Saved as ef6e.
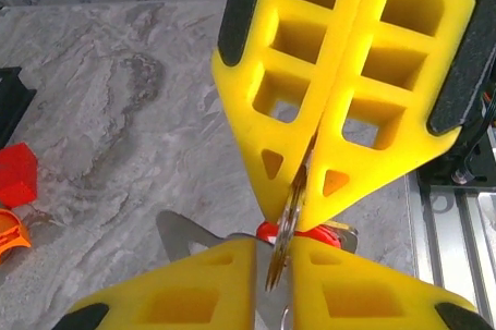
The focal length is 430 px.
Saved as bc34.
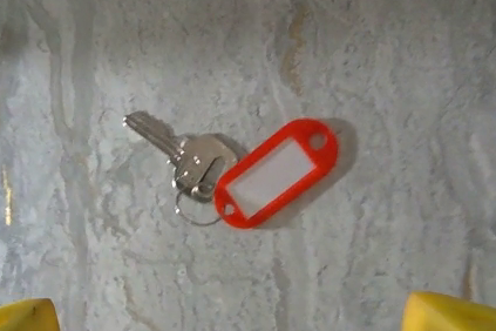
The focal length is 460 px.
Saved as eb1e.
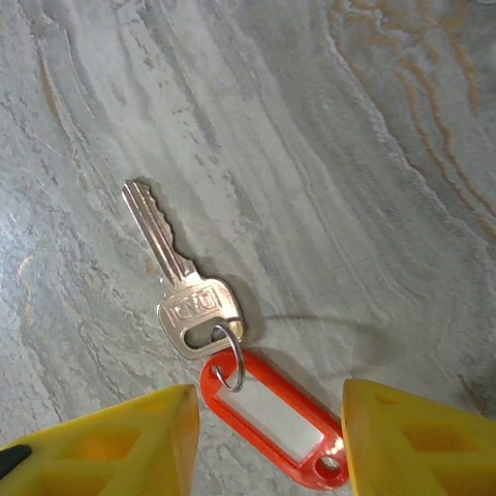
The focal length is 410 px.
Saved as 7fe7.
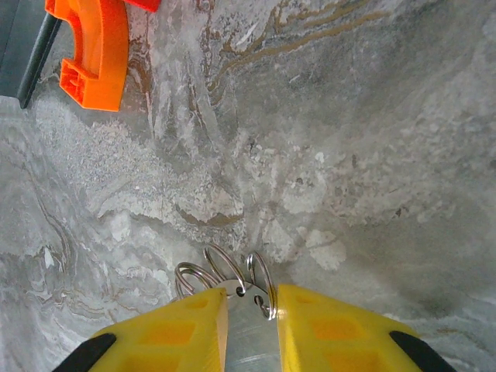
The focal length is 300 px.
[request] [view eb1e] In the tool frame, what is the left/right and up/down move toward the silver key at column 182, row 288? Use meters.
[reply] 0.024 left; 0.015 up
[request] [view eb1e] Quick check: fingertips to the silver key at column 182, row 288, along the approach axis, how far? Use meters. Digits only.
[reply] 0.027
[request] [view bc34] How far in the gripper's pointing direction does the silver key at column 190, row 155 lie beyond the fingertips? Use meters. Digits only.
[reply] 0.087
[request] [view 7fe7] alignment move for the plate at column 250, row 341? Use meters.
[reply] 0.001 left; 0.031 down
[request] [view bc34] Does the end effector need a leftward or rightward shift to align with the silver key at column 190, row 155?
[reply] left
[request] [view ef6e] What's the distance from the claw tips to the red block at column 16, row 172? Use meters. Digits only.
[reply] 0.420
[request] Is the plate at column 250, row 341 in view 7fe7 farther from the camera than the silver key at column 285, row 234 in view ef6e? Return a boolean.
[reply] true
